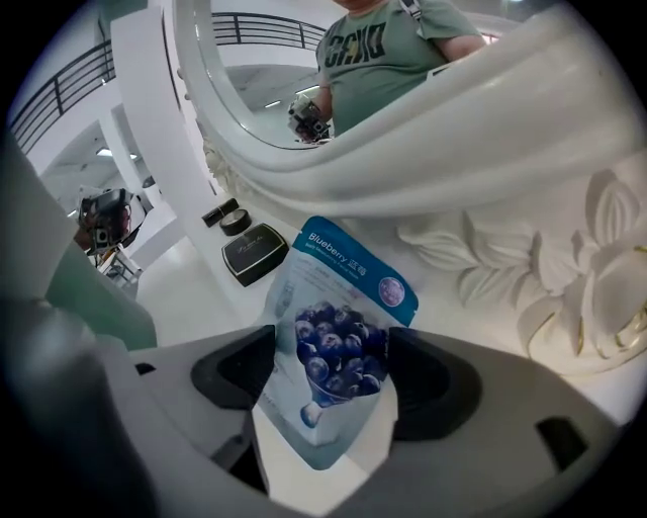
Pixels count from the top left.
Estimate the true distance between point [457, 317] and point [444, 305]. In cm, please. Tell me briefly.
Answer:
Roughly 1.6 centimetres in a straight line.
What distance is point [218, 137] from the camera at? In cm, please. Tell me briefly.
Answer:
About 15.3 centimetres.
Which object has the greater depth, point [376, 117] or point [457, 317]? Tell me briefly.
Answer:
Point [457, 317].
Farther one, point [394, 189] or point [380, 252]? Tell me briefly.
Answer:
Farther: point [380, 252]
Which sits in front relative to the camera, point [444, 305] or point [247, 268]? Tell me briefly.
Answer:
Should be point [444, 305].
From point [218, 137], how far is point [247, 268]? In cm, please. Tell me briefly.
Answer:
Close to 19.1 centimetres.
